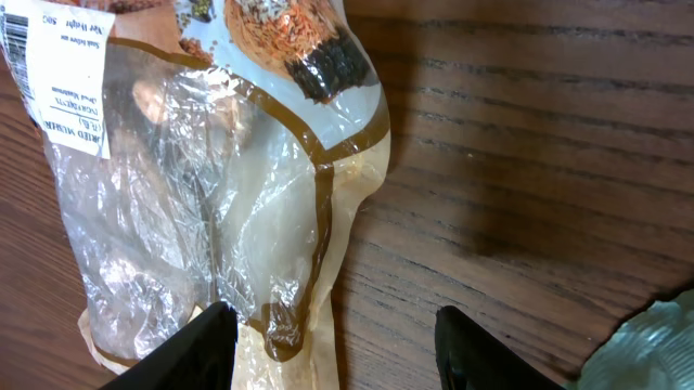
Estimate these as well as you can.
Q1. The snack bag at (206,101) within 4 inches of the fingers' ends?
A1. yes

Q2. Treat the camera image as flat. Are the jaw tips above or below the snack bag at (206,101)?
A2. below

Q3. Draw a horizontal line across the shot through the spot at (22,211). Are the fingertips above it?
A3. no

